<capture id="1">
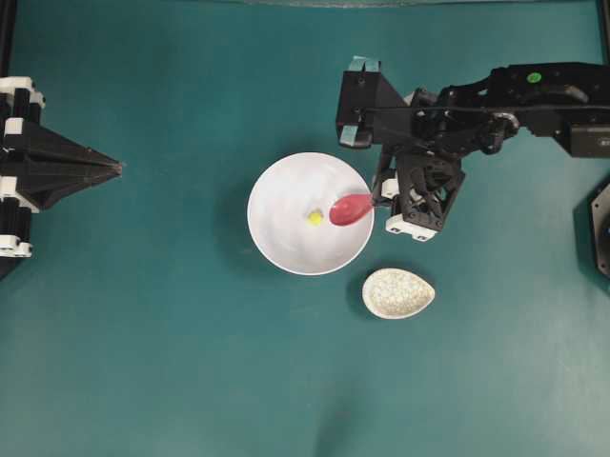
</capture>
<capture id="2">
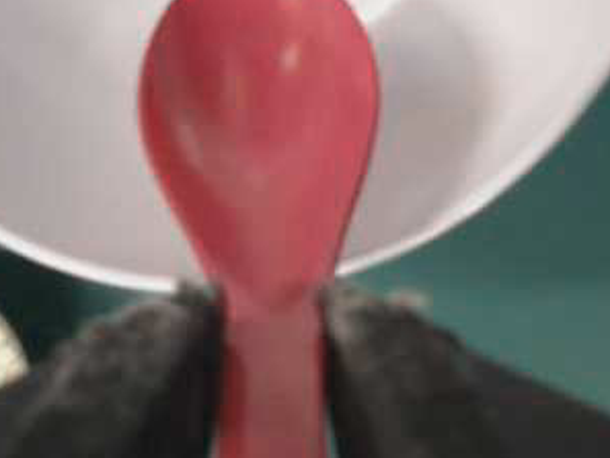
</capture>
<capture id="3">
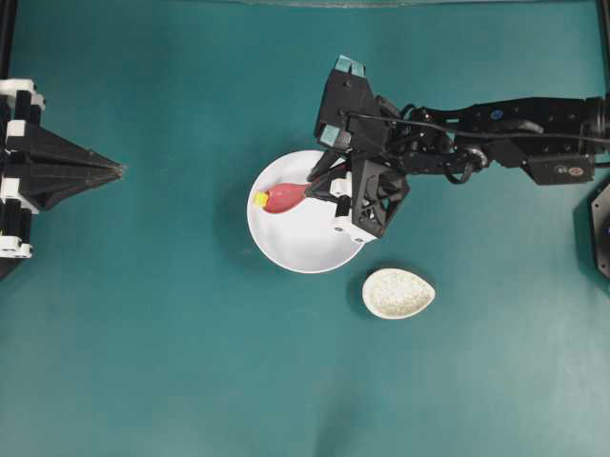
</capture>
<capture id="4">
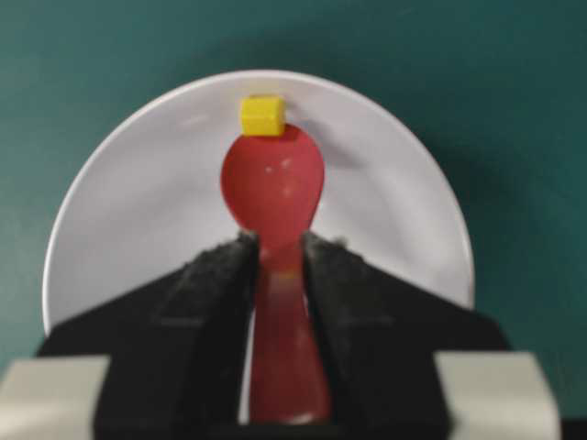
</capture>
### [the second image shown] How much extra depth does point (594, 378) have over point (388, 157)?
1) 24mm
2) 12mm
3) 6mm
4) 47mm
4

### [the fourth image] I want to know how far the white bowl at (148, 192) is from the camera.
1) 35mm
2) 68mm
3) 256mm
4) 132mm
3

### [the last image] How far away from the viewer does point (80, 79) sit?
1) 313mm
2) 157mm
1

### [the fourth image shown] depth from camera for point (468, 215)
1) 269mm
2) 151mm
1

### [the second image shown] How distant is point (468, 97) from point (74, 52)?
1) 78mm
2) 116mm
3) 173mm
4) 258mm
1

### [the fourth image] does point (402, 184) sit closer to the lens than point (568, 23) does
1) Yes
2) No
1

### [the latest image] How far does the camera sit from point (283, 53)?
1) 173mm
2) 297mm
2

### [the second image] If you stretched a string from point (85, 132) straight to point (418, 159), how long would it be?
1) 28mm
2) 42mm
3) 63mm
3

